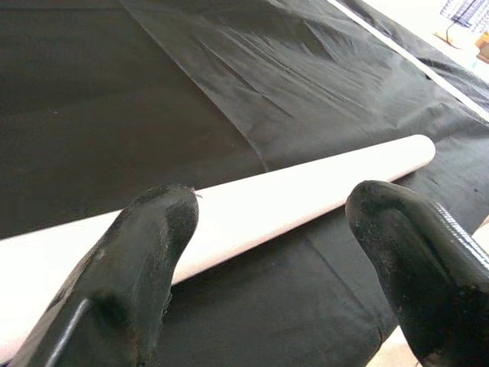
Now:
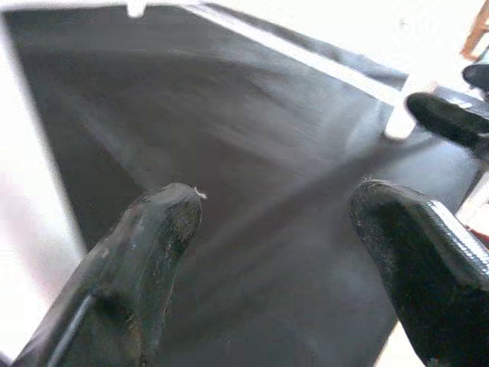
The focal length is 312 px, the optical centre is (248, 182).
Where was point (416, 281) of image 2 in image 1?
on the gripper
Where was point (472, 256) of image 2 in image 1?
on the gripper
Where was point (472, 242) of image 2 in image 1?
on the gripper
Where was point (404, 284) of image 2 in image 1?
on the gripper
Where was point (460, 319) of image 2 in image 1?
on the gripper
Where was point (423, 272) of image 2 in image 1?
on the gripper
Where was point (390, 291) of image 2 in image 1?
on the gripper
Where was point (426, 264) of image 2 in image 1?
on the gripper
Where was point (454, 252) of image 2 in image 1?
on the gripper
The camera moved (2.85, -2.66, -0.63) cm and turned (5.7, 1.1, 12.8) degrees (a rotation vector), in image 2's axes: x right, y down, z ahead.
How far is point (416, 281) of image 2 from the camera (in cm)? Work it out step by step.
Match in image 1: it moves with the camera, so can't triangulate
Estimated depth ≈ 6.9 cm
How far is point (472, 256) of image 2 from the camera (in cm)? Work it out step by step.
Match in image 1: it moves with the camera, so can't triangulate
Estimated depth ≈ 6.0 cm
